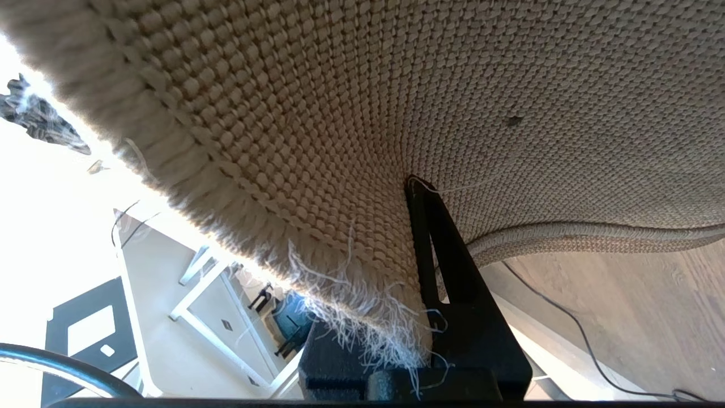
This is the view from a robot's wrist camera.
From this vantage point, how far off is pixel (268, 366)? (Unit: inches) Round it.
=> 46 in
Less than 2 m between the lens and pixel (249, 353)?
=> yes
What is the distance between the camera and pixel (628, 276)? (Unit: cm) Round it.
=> 58 cm
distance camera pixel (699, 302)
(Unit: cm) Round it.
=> 50 cm
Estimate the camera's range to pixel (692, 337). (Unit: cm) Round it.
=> 59 cm
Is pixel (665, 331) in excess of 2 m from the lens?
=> no
